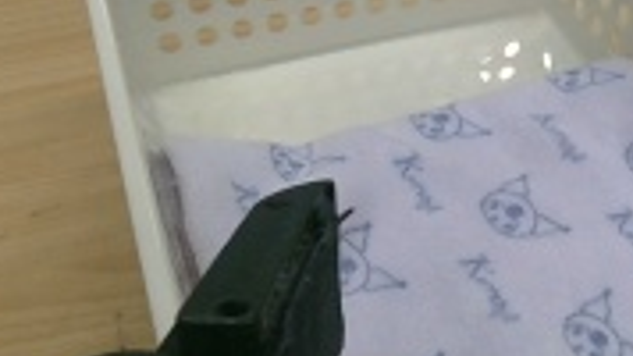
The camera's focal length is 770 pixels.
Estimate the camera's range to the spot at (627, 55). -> 31.3 centimetres
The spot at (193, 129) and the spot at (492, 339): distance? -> 15.8 centimetres
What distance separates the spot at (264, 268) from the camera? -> 8.0 centimetres
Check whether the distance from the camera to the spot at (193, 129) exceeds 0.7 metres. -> no
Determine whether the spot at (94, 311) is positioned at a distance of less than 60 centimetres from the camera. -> yes
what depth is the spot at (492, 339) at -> 21.8 centimetres
